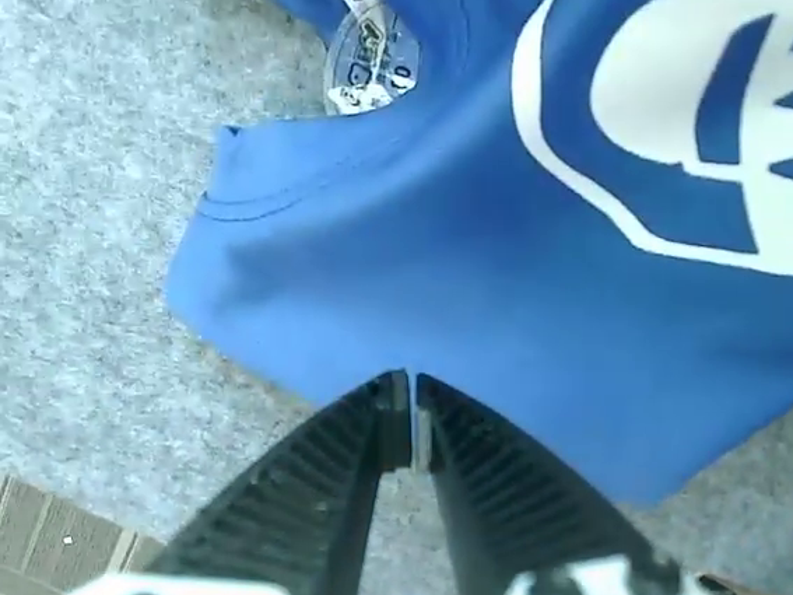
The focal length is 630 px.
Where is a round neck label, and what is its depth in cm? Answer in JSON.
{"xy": [371, 72], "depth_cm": 16.1}
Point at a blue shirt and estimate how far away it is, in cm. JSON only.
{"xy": [617, 220], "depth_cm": 14.3}
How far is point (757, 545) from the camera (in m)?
0.215
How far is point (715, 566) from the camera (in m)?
0.217
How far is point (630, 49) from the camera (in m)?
0.115
